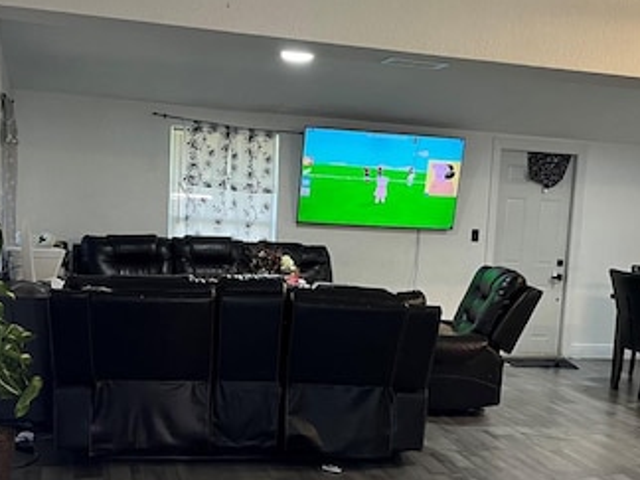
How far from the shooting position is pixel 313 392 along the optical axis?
448 cm

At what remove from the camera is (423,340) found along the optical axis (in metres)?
4.50

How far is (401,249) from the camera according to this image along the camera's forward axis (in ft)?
27.8

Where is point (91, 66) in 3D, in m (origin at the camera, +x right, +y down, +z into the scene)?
(-1.74, -1.32, 7.23)

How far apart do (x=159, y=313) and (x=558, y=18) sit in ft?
8.41

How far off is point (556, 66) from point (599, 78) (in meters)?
0.33

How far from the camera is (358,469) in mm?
4537

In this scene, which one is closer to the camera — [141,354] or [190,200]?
[141,354]

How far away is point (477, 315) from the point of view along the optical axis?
6.23m

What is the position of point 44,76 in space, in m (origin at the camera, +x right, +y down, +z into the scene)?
(-2.17, -1.28, 7.45)

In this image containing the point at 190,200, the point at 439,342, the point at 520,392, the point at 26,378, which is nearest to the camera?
the point at 26,378

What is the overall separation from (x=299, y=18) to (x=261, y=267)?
304 cm

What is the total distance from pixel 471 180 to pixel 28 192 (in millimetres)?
3972

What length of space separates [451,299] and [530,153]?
5.36 feet

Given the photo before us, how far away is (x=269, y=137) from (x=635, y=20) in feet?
13.2

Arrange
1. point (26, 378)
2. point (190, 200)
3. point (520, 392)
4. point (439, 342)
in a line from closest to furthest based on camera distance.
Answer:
point (26, 378)
point (439, 342)
point (520, 392)
point (190, 200)

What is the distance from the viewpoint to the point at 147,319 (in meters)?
4.23

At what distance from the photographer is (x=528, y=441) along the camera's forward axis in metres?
5.25

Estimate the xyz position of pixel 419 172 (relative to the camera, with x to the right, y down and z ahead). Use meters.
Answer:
(0.93, -0.61, 8.29)

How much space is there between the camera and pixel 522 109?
7967 millimetres

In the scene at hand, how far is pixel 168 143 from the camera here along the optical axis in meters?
8.07

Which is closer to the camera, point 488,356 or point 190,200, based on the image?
point 488,356
